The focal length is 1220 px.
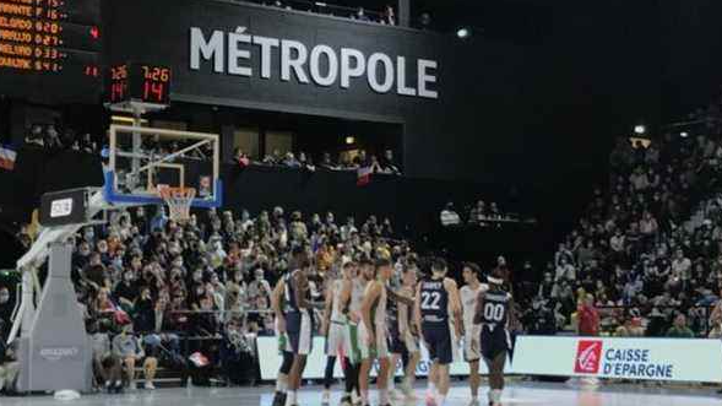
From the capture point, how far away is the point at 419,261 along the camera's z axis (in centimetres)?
3246

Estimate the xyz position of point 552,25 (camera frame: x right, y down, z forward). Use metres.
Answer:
(6.46, -6.01, 41.35)

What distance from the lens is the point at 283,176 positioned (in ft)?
109

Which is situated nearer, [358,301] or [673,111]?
[358,301]

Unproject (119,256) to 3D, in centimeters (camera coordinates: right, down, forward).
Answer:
(-500, 112, 2518)

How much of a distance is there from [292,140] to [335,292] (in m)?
20.6

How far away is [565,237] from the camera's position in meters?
38.5

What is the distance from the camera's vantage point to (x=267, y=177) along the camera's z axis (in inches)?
1294

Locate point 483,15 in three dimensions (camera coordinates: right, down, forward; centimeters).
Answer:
(419, -642, 4184)

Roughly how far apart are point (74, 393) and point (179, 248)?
21.9 ft

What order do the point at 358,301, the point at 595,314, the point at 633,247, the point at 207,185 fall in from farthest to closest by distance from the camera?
1. the point at 633,247
2. the point at 595,314
3. the point at 207,185
4. the point at 358,301

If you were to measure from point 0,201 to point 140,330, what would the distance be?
6.58m

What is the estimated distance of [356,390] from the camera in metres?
17.5

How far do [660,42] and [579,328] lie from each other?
58.2 ft

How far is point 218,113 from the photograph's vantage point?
33.9 meters

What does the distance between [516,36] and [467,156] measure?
23.2 ft

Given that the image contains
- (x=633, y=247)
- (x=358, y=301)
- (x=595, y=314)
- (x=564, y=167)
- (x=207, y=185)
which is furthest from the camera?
(x=564, y=167)

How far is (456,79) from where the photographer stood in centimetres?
3729

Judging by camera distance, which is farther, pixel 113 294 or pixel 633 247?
pixel 633 247

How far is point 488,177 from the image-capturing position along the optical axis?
124 ft

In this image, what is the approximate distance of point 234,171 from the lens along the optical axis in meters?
32.3

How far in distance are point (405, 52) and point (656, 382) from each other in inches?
583

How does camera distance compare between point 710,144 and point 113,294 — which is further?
point 710,144
